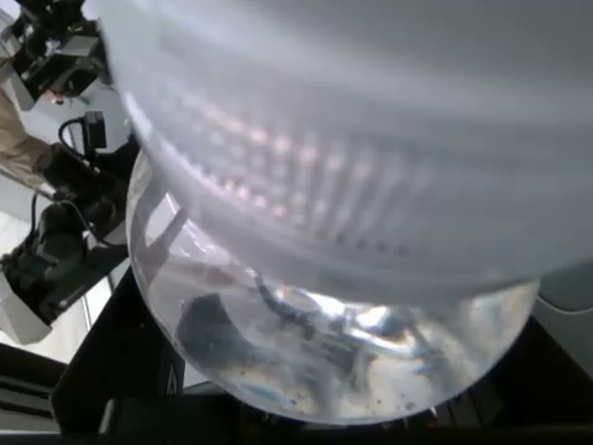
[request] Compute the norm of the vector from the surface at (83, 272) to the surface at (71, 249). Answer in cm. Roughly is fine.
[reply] About 5 centimeters.
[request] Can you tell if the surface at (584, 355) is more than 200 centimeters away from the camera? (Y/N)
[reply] N.
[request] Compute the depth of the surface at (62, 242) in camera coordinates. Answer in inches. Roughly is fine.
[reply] About 22 inches.
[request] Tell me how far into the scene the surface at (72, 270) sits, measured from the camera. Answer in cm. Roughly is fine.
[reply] About 59 centimeters.
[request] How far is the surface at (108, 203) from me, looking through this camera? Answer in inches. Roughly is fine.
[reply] About 21 inches.
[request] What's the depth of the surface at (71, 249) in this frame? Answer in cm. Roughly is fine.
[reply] About 56 centimeters.
